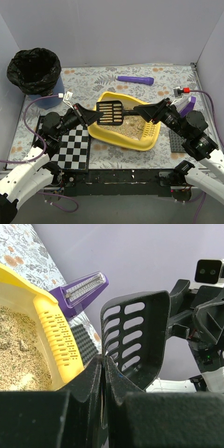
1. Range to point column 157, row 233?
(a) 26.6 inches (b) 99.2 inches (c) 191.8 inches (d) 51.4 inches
a
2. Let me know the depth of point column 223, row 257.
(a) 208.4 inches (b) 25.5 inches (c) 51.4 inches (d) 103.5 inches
b
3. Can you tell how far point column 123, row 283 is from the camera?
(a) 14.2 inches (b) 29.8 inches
b
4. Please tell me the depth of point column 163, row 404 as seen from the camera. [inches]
1.3 inches
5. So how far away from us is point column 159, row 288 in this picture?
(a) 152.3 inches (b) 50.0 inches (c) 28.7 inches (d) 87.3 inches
c
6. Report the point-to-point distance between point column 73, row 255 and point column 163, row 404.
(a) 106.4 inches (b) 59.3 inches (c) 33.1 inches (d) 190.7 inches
c
